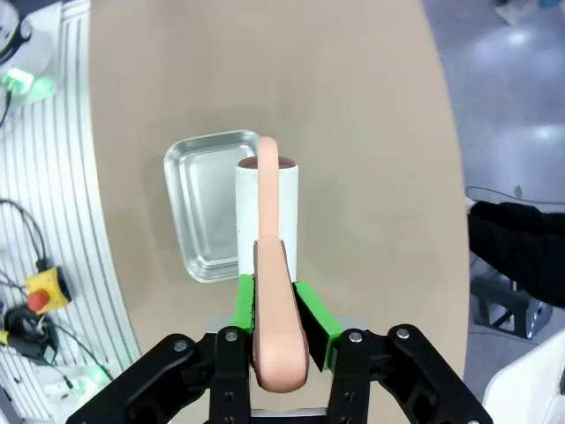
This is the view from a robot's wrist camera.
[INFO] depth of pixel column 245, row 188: 201 mm
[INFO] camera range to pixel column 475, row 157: 1440 mm
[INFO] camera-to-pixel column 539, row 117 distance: 1521 mm
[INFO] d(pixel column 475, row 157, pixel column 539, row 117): 734 mm
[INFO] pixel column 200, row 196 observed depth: 442 mm
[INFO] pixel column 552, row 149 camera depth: 1563 mm
